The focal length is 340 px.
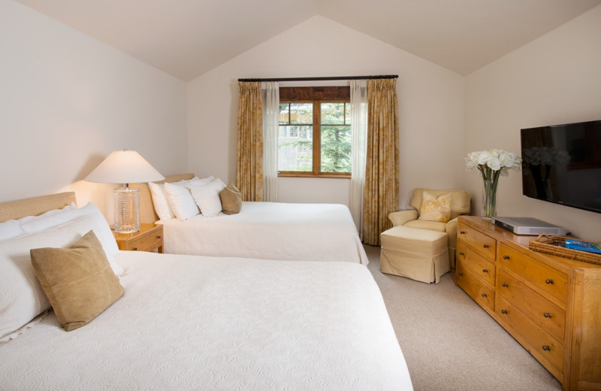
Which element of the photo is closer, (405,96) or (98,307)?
(98,307)

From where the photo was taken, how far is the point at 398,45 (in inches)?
177

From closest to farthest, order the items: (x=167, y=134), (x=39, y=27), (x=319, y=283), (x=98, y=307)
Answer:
(x=98, y=307), (x=319, y=283), (x=39, y=27), (x=167, y=134)

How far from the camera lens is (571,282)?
5.86ft

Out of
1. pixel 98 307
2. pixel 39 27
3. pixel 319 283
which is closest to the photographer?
pixel 98 307

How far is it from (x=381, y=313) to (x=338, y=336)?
320 mm

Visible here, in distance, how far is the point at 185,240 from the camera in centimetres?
320

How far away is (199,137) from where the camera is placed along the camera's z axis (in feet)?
16.5

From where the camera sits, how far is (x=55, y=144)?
2.54 m

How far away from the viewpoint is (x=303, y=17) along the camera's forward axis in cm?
458

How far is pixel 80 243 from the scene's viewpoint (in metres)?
1.64

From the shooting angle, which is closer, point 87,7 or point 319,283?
point 319,283

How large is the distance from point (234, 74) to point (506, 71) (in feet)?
11.3

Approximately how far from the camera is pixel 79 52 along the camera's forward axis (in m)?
2.76

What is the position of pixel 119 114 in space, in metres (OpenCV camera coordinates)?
(-1.77, -0.79, 3.29)

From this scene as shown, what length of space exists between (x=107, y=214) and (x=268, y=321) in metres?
2.41

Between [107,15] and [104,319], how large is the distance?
2.45 m

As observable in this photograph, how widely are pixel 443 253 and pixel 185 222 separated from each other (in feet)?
8.71

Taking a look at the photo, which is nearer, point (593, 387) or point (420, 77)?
point (593, 387)

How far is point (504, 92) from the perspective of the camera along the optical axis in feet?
11.7

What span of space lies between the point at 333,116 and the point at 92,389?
440cm

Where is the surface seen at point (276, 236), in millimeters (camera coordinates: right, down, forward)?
(-225, 378, 3113)

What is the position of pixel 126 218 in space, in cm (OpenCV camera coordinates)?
(-145, 19, 281)
